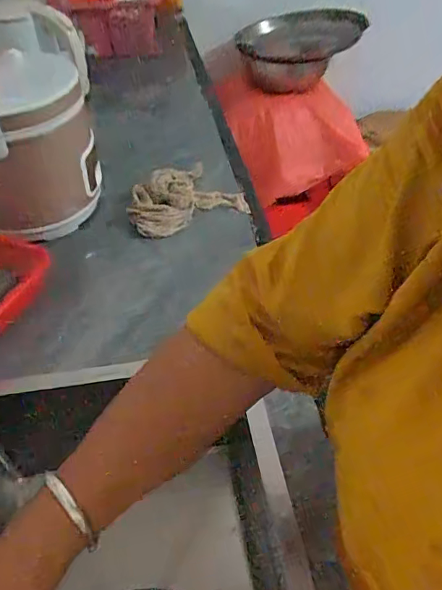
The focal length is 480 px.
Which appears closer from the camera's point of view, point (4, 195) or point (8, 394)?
point (8, 394)

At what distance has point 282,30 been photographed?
1224 millimetres

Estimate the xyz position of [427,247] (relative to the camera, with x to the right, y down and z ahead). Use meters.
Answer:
(0.100, -0.022, 0.240)

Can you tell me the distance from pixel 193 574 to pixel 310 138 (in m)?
1.20

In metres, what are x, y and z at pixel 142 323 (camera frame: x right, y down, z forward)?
(-0.108, 0.040, 0.655)

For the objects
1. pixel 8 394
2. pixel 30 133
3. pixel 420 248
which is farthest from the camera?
pixel 30 133

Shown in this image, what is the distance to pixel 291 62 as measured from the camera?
4.079ft

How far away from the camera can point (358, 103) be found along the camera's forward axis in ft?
5.09

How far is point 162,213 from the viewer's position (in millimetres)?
802

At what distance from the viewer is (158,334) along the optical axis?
0.66 metres

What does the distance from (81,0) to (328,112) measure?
73.9 cm

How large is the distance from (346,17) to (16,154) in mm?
907

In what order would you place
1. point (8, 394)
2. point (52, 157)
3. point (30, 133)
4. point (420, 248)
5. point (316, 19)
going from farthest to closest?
point (316, 19) → point (52, 157) → point (30, 133) → point (8, 394) → point (420, 248)

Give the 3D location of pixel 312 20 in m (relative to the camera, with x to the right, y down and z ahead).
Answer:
(0.209, -0.624, 1.167)

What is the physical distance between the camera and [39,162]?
0.73m

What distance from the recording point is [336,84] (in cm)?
141.9

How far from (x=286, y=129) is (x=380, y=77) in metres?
0.43

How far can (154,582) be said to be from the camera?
0.54 meters

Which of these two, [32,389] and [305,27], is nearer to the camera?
[32,389]

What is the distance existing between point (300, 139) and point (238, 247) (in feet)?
2.11

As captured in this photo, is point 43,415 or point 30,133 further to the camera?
point 30,133

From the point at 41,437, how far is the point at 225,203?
1.618 ft

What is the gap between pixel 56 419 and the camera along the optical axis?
22.53 inches
